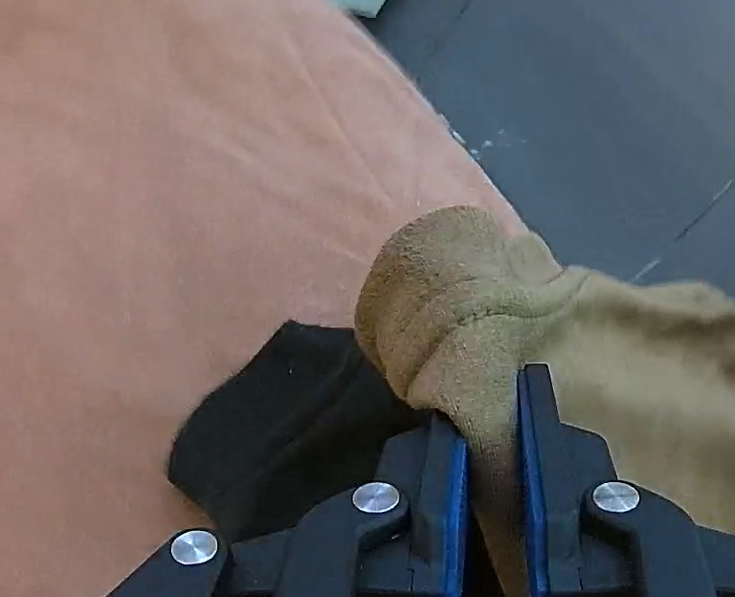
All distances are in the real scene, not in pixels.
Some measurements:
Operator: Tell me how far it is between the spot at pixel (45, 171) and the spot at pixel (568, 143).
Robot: 107.8 cm
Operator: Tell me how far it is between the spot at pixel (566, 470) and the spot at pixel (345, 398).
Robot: 8.0 cm
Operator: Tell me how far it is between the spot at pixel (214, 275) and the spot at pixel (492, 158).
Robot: 110.6 cm
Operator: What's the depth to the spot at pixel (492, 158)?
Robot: 124.9 cm
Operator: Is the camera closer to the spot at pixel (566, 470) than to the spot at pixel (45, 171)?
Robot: yes
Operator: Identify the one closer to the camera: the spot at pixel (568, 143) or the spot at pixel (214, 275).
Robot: the spot at pixel (214, 275)
